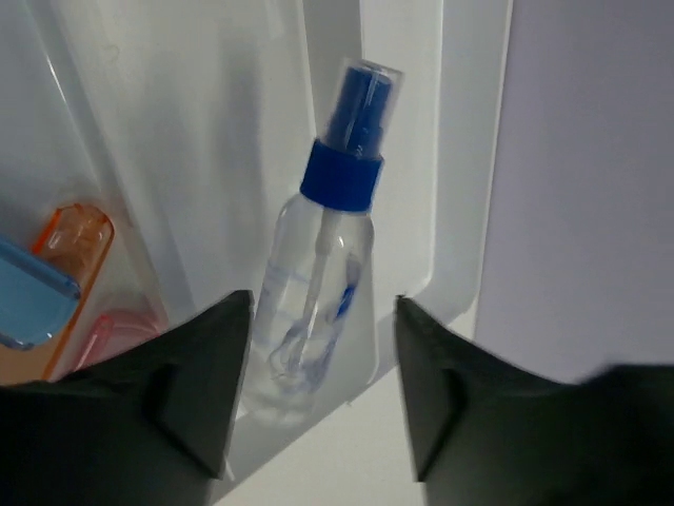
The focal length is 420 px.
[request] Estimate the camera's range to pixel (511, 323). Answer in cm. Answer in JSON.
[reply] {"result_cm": 40.6}
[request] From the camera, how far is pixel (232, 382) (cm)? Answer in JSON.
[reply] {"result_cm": 12.5}
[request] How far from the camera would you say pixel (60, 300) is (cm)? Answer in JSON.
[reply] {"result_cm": 13.2}
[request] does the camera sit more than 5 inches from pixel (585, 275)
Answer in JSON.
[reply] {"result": true}
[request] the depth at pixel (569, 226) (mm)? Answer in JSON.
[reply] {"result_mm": 325}
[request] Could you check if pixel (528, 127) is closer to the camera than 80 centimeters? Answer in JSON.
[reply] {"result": true}
